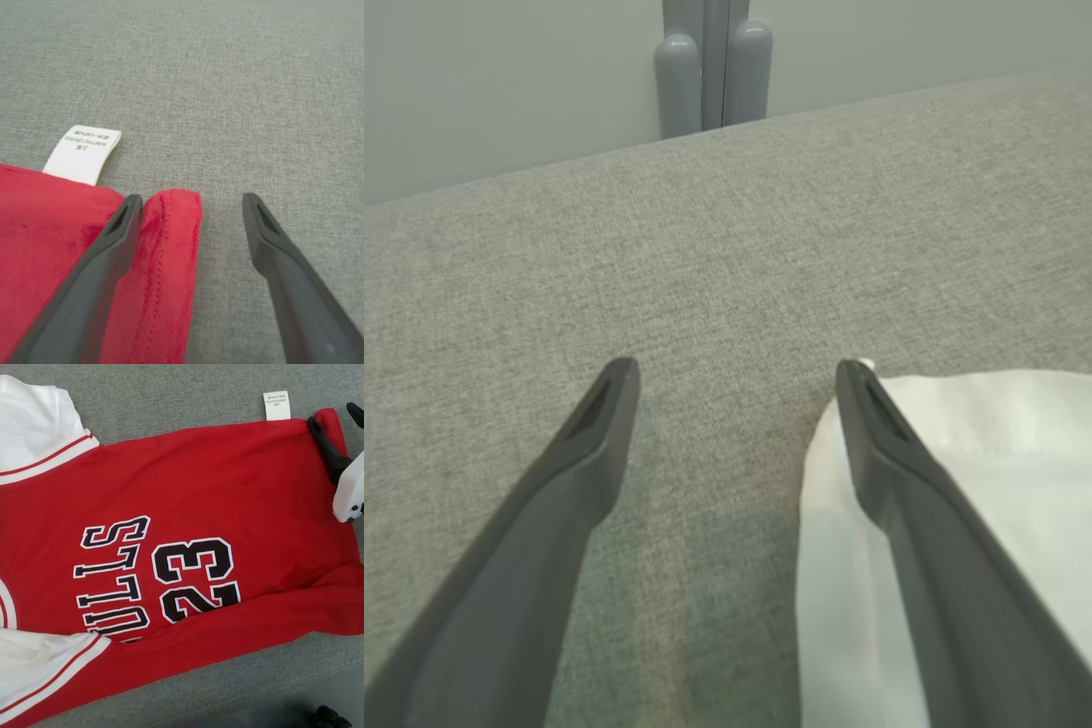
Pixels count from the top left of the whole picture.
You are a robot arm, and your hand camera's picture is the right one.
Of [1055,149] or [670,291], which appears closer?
[670,291]

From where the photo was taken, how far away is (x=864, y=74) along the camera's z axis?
0.493m

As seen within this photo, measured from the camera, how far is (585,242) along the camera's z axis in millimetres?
150

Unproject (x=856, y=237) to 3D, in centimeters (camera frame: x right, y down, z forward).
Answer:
(4.0, -4.0, 15.3)

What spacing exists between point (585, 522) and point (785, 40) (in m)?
0.490

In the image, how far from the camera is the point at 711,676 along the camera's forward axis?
0.325 ft

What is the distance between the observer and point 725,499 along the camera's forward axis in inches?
4.50

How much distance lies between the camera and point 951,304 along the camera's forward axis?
0.143 metres

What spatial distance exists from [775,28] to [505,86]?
0.242m

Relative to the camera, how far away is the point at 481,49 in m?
0.364

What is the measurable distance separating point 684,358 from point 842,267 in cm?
5.6

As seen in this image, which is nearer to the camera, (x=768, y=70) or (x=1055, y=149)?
(x=1055, y=149)

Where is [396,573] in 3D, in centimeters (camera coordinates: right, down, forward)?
(-7.1, 4.5, 10.4)

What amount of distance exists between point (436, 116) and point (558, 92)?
102 millimetres

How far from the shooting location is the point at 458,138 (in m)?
0.418

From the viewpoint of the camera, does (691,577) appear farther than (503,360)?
No

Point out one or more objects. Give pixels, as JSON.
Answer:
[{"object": "white shoulder panel", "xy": [1087, 486]}]

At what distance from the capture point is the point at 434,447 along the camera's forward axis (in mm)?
117
